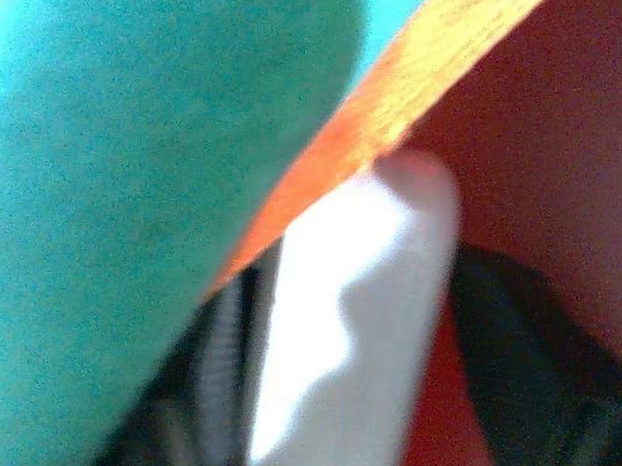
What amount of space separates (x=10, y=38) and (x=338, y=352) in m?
0.067

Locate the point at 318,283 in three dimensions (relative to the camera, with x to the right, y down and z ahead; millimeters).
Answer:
(1, 9, 81)

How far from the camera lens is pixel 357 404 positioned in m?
0.082

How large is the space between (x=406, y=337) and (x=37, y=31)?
7.2 centimetres

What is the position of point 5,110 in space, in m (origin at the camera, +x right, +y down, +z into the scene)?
(-0.044, -0.017, 0.066)

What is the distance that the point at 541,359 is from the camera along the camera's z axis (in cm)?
6.3

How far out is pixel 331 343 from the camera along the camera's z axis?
82 millimetres

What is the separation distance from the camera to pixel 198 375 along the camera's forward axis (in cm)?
6.4

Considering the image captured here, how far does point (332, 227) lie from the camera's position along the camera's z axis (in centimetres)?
8.0

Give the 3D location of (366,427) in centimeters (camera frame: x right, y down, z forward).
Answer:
(1.0, 3.4, 8.2)

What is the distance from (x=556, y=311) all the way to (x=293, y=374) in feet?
0.146

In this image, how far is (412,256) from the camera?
3.23 inches

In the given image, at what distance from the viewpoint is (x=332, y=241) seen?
0.263 feet

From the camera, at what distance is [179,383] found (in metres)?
0.062

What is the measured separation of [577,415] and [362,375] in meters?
0.035

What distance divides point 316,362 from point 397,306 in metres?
0.017

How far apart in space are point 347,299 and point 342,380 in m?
0.014

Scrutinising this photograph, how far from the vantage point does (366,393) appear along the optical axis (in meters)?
0.083
